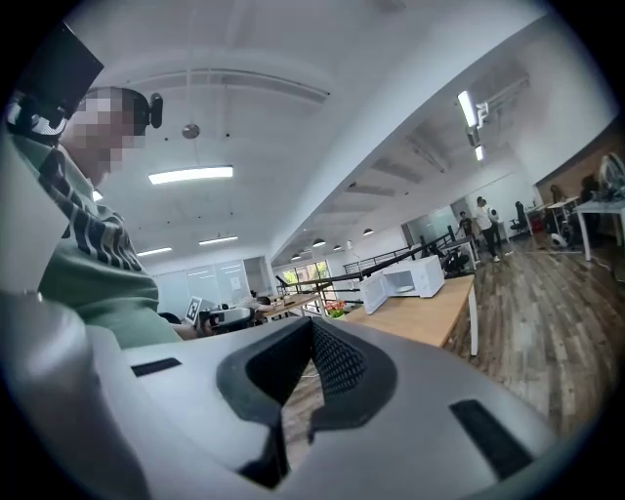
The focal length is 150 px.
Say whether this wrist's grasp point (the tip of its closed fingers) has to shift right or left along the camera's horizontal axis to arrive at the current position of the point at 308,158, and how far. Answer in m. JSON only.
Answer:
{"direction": "left", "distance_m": 0.091}

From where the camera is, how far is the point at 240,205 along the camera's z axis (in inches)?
165.06

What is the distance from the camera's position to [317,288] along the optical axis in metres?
2.869

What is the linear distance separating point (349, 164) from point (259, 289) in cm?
522.9

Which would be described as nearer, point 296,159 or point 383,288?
point 383,288

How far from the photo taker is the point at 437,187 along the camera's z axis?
450.1 centimetres

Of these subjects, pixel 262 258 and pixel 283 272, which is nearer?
pixel 262 258

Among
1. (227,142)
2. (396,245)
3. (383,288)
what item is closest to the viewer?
(383,288)

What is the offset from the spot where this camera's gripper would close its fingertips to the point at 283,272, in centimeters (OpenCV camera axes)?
(-131.8, 102.5, 630.1)

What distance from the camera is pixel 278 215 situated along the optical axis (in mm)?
4167

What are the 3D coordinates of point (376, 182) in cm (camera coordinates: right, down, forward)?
(223.8, -237.4, 479.7)

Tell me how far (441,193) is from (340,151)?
5428 millimetres

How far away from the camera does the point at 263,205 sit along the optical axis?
4.602 meters

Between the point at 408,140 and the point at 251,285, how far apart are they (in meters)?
6.581

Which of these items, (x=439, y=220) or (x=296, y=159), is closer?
(x=296, y=159)

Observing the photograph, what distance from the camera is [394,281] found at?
48.23 inches

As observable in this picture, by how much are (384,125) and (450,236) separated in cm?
560.2

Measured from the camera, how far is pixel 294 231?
10.818ft

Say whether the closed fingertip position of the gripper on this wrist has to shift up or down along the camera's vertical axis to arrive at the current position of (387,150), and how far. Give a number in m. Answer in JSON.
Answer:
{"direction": "up", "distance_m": 1.059}

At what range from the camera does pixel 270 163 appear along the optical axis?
292.6cm

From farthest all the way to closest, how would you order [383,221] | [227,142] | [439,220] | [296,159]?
[383,221] → [439,220] → [296,159] → [227,142]

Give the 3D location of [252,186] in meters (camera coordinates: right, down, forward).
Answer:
(-1.582, -1.617, 3.499)

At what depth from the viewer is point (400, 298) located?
1.092m

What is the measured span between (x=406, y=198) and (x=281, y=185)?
546.4cm

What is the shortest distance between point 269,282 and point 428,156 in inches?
270.04

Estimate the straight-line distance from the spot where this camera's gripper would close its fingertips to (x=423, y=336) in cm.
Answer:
71.9

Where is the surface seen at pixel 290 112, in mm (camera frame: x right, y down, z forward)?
(-372, -2179, 1865)
